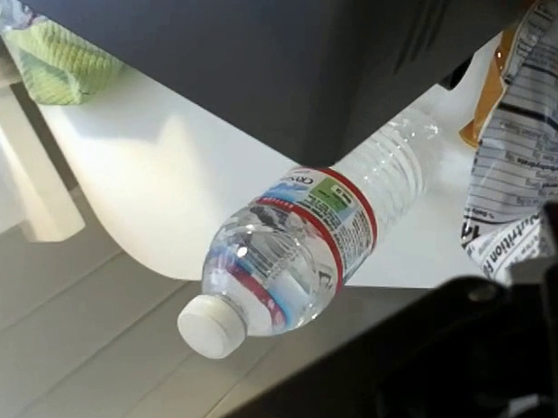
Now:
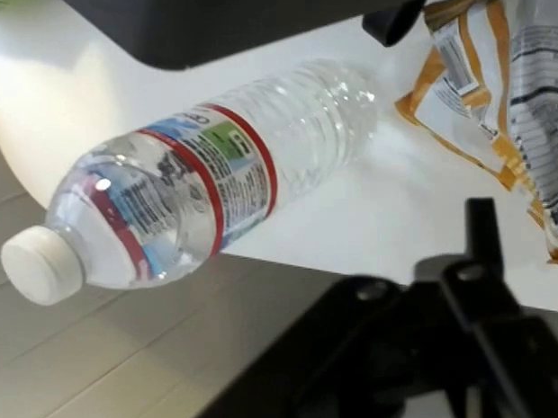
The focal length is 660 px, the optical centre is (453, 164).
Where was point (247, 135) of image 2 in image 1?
[346, 187]
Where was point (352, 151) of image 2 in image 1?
[427, 180]
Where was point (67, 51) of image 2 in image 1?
[150, 125]
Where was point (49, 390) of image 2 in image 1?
out of view
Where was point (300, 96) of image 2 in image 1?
[378, 142]
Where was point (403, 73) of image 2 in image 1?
[462, 103]
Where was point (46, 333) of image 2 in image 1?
[156, 375]
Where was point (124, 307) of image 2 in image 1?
hidden
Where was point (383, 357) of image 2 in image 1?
on the gripper
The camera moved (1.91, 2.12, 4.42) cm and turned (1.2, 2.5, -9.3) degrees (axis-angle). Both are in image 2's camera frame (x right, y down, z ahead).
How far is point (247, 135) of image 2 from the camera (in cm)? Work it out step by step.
Match in image 1: (346, 187)
Lens distortion: small
Corrected for the turn = (346, 187) rotated by (-1.2, -2.5, 9.3) degrees = (313, 181)
Parallax in x = 313 - 247 = 66 px
Pixels from centre = 313 - 453 = -140 px
Depth = (focal length × move right - pixels from centre × move ahead) / parallax = (660 × 1.91 - (-140) × 4.42) / 66 = (1260.6 - (-618.8)) / 66 = 1879.4 / 66 = 28.5 cm
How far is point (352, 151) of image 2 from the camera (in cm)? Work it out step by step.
Match in image 1: (427, 180)
Lens distortion: small
Corrected for the turn = (427, 180) rotated by (-1.2, -2.5, 9.3) degrees = (395, 187)
Parallax in x = 395 - 352 = 43 px
Pixels from centre = 395 - 453 = -58 px
Depth = (focal length × move right - pixels from centre × move ahead) / parallax = (660 × 1.91 - (-58) × 4.42) / 43 = (1260.6 - (-256.36)) / 43 = 1516.96 / 43 = 35.3 cm
